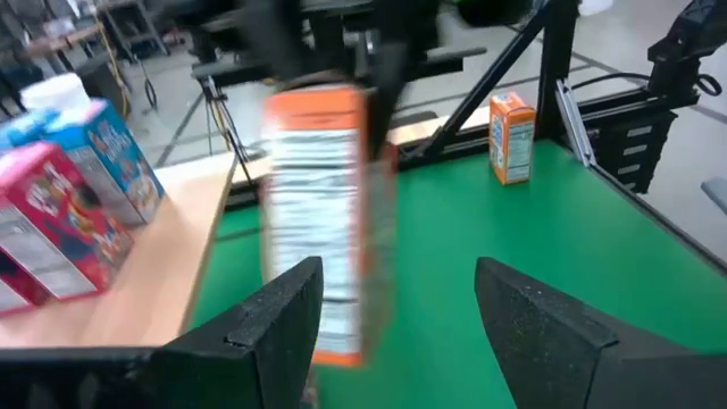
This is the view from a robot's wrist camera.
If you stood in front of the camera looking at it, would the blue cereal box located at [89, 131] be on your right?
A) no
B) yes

B) yes

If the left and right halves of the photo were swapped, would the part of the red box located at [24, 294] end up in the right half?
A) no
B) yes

B) yes

